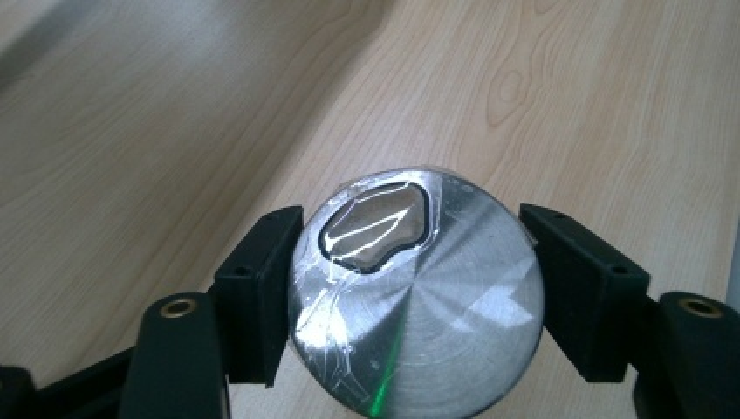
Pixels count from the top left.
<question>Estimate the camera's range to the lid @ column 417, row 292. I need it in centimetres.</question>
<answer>7.7 cm</answer>
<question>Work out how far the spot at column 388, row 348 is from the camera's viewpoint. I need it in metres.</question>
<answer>0.075 m</answer>
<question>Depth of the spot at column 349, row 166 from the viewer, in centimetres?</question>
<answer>34.7 cm</answer>
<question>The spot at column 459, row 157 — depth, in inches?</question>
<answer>13.7 in</answer>
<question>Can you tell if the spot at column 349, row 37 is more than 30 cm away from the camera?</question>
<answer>Yes</answer>
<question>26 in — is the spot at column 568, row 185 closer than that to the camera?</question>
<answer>Yes</answer>
